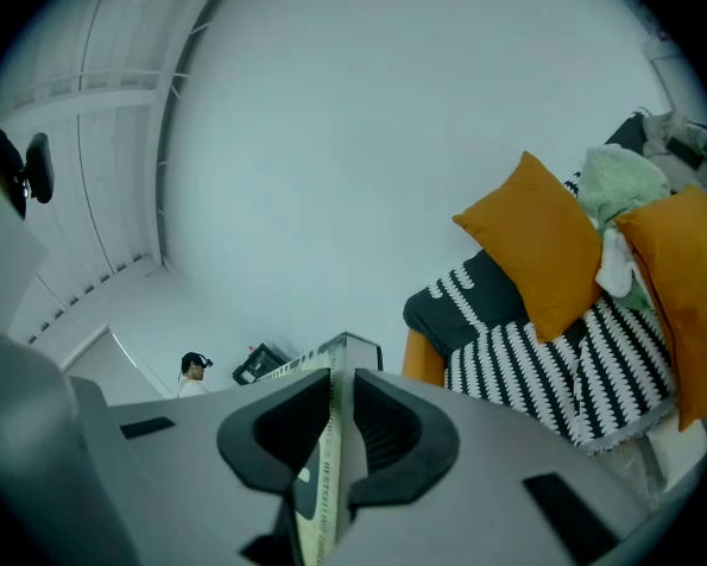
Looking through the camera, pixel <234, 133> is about 73.0 centimetres away.
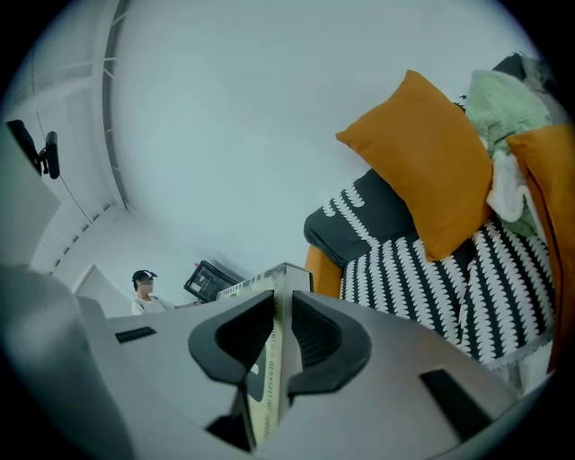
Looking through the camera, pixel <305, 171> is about 58.4 centimetres away.
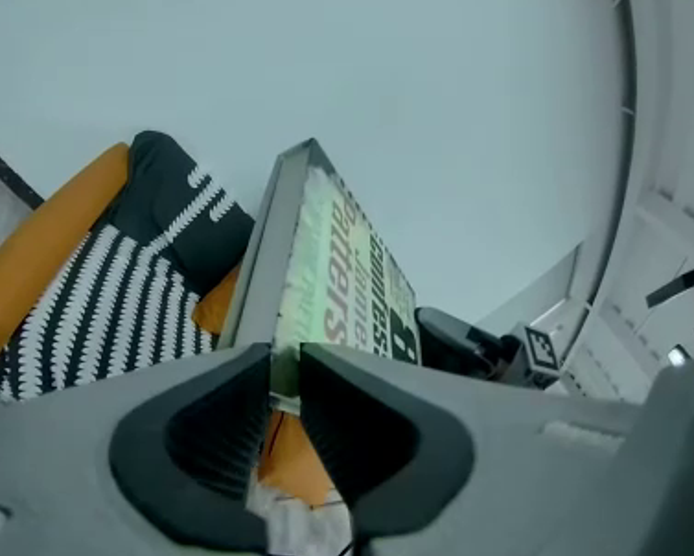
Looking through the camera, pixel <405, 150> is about 95.6 centimetres away.
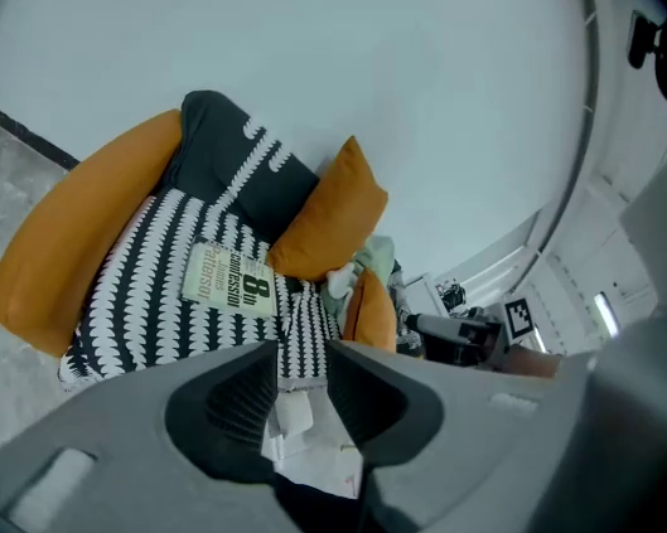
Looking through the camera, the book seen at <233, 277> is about 44.6 centimetres away.
